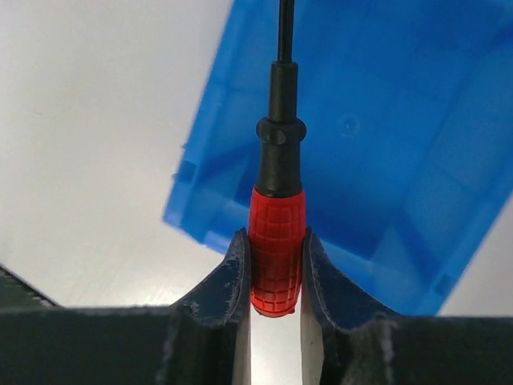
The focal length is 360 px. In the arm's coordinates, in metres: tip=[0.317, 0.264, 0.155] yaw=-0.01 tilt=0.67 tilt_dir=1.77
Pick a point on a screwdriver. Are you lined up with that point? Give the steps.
Screwdriver: at (277, 240)
Spot straight below the gripper: (280, 238)
Offset right in the image ≈ 0.002 m
Offset up in the image ≈ 0.006 m
Image right, in the arm's axes = (cos(yaw), sin(yaw)) = (cos(-0.01), sin(-0.01)) = (1.000, -0.010)
Image up, in the arm's axes = (-sin(yaw), cos(yaw)) = (0.010, 1.000)
Move = offset right * image right + offset up * image up = 0.002 * (1.000, -0.010) + 0.006 * (0.010, 1.000) = (0.002, 0.006) m
Goal = tip + move = (0.317, 0.264) + (0.002, 0.006) = (0.319, 0.270) m
Distance to move = sqrt(0.002^2 + 0.006^2) = 0.006 m
Lined up (within 0.02 m)? 0.006 < 0.02, so yes
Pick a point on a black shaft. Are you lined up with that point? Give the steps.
Black shaft: at (284, 33)
Spot straight below the gripper: (280, 238)
Offset right in the image ≈ 0.004 m
Offset up in the image ≈ 0.076 m
Image right, in the arm's axes = (cos(yaw), sin(yaw)) = (cos(-0.01), sin(-0.01)) = (1.000, -0.010)
Image up, in the arm's axes = (-sin(yaw), cos(yaw)) = (0.010, 1.000)
Move = offset right * image right + offset up * image up = 0.004 * (1.000, -0.010) + 0.076 * (0.010, 1.000) = (0.005, 0.076) m
Goal = tip + move = (0.317, 0.264) + (0.005, 0.076) = (0.322, 0.340) m
Distance to move = sqrt(0.005^2 + 0.076^2) = 0.076 m
Lined up (within 0.02 m)? 0.076 >= 0.02, so no
